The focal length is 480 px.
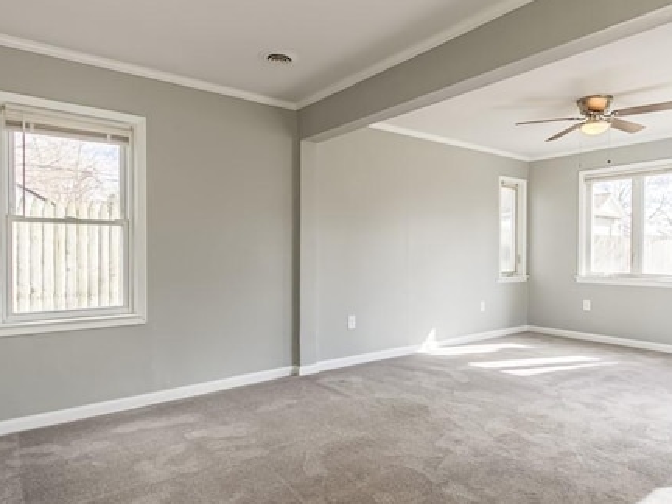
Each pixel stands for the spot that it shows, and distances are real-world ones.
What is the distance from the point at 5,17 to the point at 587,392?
4839 mm

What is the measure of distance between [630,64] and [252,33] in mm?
2662

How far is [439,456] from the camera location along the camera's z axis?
2.70 metres

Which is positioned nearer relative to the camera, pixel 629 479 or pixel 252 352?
pixel 629 479

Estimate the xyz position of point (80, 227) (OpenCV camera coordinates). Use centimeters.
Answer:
(-182, -17, 355)

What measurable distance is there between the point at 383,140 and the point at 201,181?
82.6 inches

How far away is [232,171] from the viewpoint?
13.7 ft

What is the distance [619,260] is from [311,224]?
409cm

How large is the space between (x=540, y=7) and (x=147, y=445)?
335 centimetres

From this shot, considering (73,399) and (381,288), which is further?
(381,288)

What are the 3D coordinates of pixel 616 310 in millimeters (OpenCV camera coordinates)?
(3556, 737, 5781)

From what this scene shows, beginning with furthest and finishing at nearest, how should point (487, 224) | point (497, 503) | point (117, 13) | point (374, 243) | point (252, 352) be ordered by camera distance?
point (487, 224), point (374, 243), point (252, 352), point (117, 13), point (497, 503)

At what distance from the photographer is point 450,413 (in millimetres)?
3420

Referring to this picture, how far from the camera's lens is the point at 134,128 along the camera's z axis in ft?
12.2

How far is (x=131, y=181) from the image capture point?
147 inches

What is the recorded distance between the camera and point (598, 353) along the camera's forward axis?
5.22m

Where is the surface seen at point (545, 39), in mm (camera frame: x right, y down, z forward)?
(1087, -1100, 2395)

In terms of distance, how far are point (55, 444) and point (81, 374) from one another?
57 centimetres

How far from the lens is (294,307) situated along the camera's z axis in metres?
4.56

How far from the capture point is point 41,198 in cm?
341

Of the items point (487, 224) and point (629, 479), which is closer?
point (629, 479)

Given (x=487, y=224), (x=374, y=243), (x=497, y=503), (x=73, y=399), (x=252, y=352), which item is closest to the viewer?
(x=497, y=503)

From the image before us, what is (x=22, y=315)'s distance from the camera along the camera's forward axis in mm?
3329
